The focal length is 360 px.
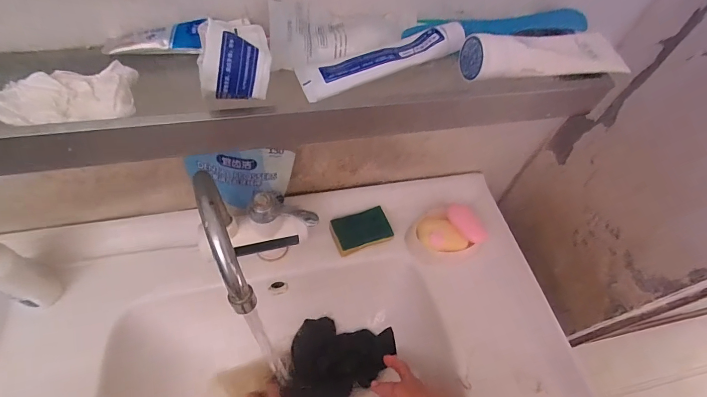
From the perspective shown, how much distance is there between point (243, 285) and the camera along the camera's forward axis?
33.5cm

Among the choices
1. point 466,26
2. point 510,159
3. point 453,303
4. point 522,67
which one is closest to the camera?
point 522,67

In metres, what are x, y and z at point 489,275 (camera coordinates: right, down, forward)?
(0.233, 0.132, 0.619)

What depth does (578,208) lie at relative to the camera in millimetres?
588

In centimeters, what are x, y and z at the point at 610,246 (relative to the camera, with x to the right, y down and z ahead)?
(38.5, 7.3, 53.9)

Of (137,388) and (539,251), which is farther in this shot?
(539,251)

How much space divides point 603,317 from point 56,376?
2.615 ft

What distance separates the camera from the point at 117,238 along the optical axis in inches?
22.38

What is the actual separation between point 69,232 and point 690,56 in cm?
84.5

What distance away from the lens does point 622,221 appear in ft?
1.704

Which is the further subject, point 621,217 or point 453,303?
point 453,303

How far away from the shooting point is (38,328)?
0.510 metres

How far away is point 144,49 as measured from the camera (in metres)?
0.332

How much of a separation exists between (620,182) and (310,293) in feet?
1.674

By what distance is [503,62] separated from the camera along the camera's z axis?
0.327m

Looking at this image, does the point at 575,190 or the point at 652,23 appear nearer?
the point at 652,23

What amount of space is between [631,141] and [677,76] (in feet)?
0.313

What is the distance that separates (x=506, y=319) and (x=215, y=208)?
1.617 feet

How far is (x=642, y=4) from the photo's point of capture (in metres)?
0.434

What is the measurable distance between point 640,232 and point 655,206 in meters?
0.043

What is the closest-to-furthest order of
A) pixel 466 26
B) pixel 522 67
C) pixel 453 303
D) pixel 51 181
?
pixel 522 67 → pixel 466 26 → pixel 51 181 → pixel 453 303

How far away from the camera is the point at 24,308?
51.6 centimetres

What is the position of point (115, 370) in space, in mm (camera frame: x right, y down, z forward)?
(-326, 237, 495)
